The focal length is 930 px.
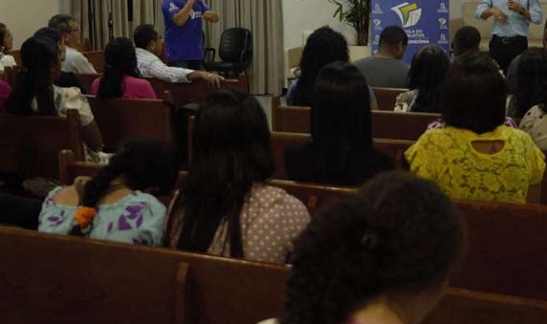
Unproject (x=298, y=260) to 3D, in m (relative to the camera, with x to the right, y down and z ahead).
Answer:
(0.03, 0.14, 1.29)

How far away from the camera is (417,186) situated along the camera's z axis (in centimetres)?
129

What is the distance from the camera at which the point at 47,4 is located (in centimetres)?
926

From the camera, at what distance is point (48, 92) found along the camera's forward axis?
4359 millimetres

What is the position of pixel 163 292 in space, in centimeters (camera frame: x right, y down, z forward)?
(-26, 31, 218)

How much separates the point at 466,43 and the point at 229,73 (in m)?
4.94

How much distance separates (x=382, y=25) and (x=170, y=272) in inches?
275

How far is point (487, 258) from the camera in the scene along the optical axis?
8.69ft

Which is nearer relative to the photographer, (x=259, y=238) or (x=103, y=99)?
(x=259, y=238)

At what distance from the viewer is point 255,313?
2097 millimetres

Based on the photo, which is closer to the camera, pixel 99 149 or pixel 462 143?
pixel 462 143

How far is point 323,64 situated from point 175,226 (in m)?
2.25

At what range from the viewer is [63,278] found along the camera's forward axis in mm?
2274

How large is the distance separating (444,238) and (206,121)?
1.13m

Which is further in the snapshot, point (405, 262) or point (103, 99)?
point (103, 99)

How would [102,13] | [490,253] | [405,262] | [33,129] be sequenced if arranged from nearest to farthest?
[405,262] → [490,253] → [33,129] → [102,13]

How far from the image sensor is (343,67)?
9.51ft

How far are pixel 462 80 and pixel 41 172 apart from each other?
2196 mm

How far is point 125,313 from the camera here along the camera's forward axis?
7.29ft

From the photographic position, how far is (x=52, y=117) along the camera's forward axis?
4.13 metres

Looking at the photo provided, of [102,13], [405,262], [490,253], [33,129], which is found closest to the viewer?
[405,262]

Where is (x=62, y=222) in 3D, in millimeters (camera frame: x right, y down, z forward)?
(-540, 154, 2381)

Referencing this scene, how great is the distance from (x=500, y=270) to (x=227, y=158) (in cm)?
89
